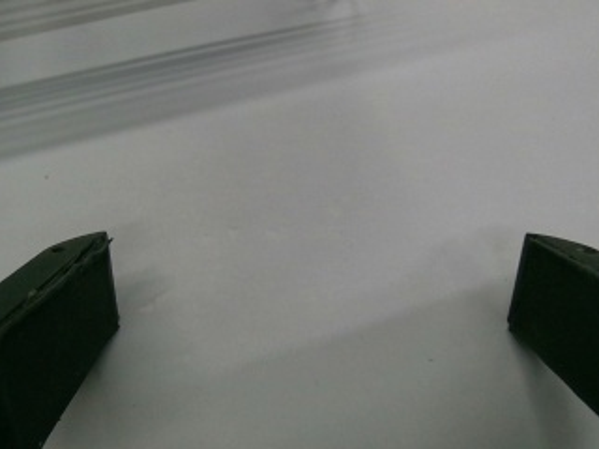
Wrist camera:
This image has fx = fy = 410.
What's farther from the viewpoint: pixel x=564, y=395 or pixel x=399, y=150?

pixel x=399, y=150

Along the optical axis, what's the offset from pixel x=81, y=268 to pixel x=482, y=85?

63 millimeters

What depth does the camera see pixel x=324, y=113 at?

126 millimeters

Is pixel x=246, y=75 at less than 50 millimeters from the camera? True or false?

false

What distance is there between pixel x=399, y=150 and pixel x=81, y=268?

90 millimeters

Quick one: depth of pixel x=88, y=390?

89 millimeters

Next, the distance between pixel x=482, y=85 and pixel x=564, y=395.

93 millimeters

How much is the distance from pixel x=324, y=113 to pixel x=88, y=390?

98 millimeters

